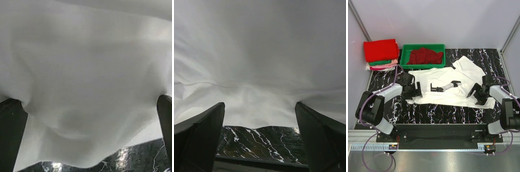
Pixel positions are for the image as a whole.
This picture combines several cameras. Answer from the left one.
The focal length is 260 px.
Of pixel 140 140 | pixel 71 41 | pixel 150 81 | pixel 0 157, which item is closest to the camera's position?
pixel 0 157

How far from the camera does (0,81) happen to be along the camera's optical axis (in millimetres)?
135

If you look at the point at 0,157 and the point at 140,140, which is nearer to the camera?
the point at 0,157

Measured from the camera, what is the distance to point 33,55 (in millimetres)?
134

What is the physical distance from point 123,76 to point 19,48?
0.062m

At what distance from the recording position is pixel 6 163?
0.122m

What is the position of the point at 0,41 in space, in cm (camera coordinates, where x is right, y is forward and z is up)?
(-4.2, 12.7, 2.2)

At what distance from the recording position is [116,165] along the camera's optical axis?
0.219 metres

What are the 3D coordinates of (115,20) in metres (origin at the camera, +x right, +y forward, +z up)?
(0.016, 0.137, 0.036)

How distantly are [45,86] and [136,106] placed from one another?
5.9cm

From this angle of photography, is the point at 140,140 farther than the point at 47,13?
Yes

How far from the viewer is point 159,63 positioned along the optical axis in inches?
6.02

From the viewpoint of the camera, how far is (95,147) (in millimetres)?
174

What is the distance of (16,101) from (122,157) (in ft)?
0.381

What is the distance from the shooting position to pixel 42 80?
0.465 feet

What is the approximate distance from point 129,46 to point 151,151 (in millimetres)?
114

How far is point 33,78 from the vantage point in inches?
5.52
